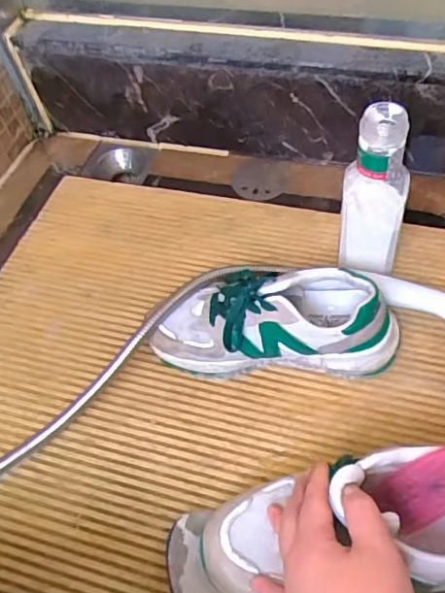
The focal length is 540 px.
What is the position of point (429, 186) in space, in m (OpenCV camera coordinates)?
(0.266, -0.141, 0.675)

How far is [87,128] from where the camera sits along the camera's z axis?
77.5 centimetres

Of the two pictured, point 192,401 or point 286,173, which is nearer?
point 192,401

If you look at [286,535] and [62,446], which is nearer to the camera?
[286,535]

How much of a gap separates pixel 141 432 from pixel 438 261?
0.367 meters

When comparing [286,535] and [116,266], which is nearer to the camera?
[286,535]

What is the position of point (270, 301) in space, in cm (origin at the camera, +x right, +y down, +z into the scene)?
(4.3, 0.4, 47.7)

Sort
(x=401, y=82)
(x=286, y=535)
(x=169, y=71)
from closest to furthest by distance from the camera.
(x=286, y=535) → (x=401, y=82) → (x=169, y=71)

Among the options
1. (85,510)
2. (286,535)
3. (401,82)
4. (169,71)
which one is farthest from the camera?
(169,71)

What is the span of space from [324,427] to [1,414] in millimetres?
312

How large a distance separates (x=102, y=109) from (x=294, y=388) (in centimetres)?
46.9

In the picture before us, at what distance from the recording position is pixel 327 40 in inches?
24.25

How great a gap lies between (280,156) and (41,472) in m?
0.478

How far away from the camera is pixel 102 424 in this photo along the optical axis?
53.0 centimetres

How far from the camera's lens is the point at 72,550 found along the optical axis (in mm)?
472

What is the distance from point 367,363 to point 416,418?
65 mm

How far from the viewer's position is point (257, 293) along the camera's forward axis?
1.632ft

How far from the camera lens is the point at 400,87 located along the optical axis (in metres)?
0.590

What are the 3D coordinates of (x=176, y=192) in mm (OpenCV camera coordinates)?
(-59, -133, 688)

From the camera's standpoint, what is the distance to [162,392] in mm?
545

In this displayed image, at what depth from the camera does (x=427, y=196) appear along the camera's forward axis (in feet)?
2.197

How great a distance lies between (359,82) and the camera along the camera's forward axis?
1.978 feet

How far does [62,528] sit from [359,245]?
0.374 metres
